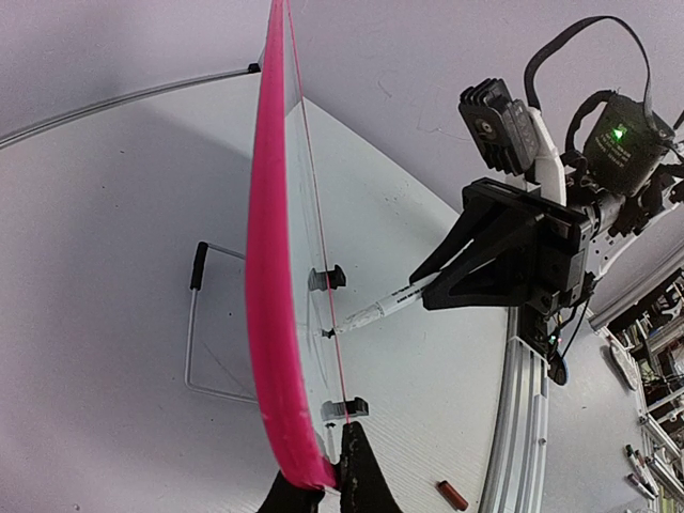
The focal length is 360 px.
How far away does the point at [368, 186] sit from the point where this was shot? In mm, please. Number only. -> 638
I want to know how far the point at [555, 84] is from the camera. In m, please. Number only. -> 0.563
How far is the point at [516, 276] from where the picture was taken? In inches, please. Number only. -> 8.6
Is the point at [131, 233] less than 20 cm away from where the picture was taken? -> no
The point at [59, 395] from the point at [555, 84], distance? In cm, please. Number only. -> 85.1
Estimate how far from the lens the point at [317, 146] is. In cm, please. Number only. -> 64.7
